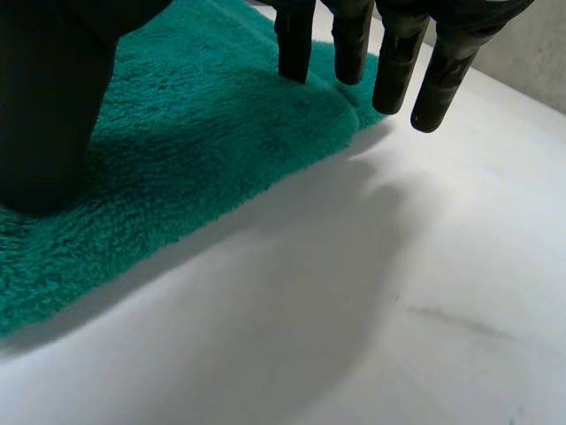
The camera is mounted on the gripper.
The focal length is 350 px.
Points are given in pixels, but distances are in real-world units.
Straight-line distance, point (153,404) to point (539,80): 617 millimetres.
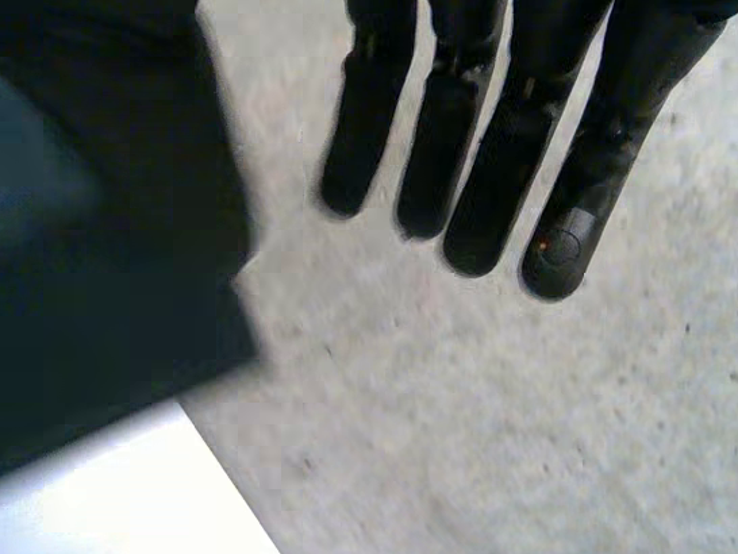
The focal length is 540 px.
Straight-line distance, point (642,407) to point (350,543): 309 millimetres.
